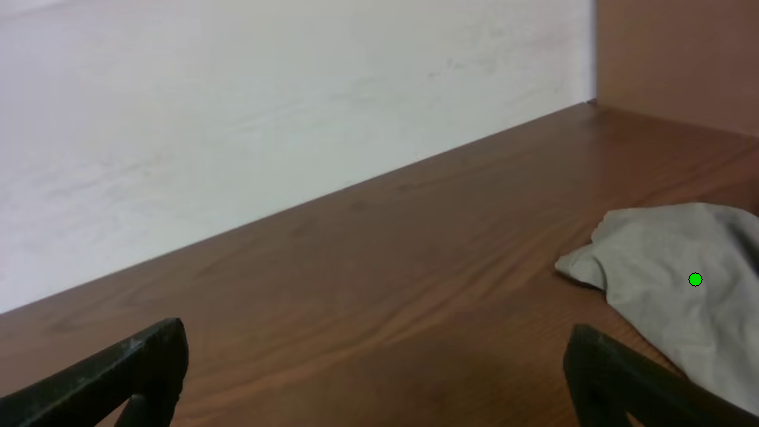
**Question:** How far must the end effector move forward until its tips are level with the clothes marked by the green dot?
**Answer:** 15.5 cm

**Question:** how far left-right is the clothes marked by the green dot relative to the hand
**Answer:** 22.5 cm right

